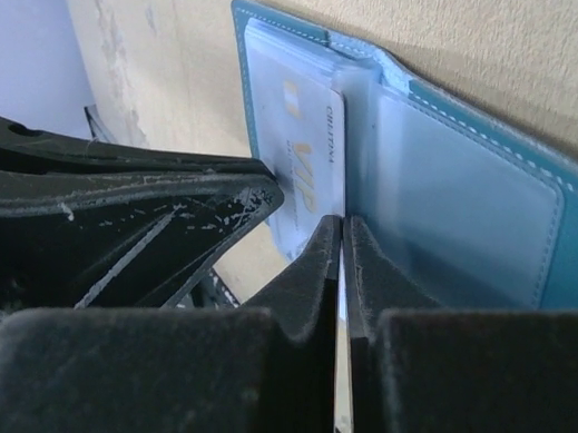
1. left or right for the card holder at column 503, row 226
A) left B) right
B
